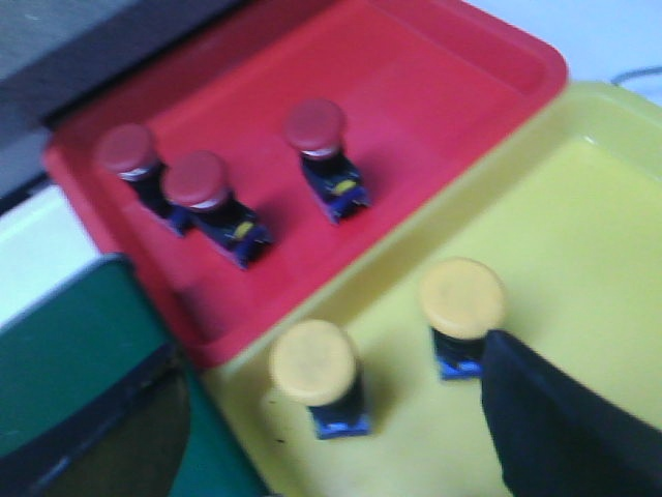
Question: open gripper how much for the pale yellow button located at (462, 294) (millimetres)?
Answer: 36 mm

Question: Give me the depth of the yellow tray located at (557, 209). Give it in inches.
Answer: 12.6 in

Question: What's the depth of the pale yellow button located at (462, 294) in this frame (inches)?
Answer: 8.8 in

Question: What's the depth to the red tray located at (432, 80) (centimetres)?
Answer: 39.8 cm

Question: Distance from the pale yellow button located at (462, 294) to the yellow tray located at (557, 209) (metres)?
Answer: 0.134 m

